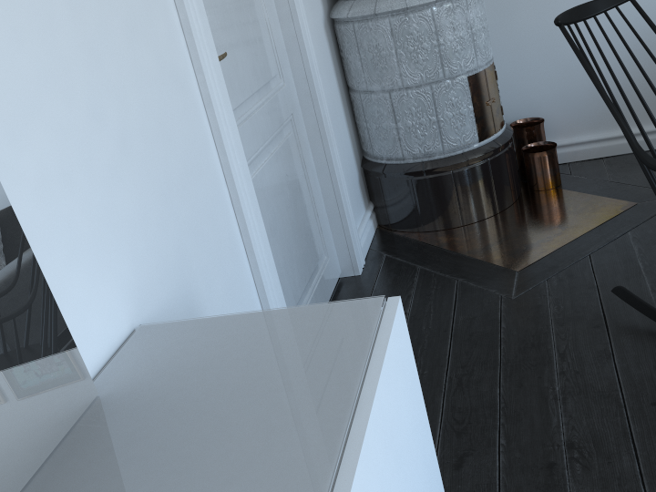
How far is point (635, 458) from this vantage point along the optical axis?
6.70ft

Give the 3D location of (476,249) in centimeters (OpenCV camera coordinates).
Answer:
(63, 1, 341)

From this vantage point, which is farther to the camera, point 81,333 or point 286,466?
point 286,466

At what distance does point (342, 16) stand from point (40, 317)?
8.14 ft

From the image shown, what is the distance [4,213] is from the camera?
1.30 meters

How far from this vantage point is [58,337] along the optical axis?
137 cm

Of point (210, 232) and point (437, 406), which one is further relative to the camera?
point (437, 406)

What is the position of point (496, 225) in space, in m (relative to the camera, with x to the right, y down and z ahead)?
(0.76, -0.09, 3.59)

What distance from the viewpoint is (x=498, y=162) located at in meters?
3.66

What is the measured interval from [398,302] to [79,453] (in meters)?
9.20

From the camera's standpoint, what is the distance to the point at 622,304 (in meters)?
2.72

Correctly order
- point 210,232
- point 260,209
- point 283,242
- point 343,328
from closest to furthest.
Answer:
point 210,232 < point 260,209 < point 283,242 < point 343,328

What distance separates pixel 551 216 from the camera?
11.6 ft

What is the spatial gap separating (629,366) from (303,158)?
1432 millimetres

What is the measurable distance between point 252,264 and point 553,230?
1.59 metres

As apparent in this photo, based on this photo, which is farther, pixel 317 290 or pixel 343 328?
pixel 343 328

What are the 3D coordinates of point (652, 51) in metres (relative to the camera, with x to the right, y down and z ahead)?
(1.60, -0.95, 3.83)

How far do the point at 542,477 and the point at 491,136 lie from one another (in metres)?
1.94

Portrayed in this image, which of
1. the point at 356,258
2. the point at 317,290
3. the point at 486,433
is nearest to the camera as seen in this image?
the point at 486,433

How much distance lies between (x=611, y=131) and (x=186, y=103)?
2.70 m

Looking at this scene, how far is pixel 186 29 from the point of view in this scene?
6.79ft

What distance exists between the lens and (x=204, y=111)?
2.15 metres

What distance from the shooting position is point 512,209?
372 centimetres
